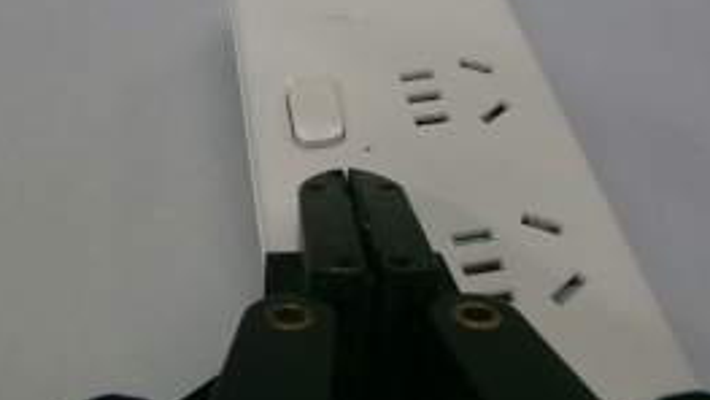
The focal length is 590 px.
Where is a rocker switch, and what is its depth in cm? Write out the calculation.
Location: (317, 112)
Edges: (291, 116), (342, 108)
Size in pixels = sqrt((342 - 291)^2 + (116 - 108)^2) = 52 px
Physical size: about 1.1 cm
Distance from the camera = focal length * physical size / size in pixels = 590 * 1.1 / 52 = 12.5 cm
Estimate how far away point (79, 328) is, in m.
0.135
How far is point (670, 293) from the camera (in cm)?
13.6
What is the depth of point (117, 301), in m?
0.138
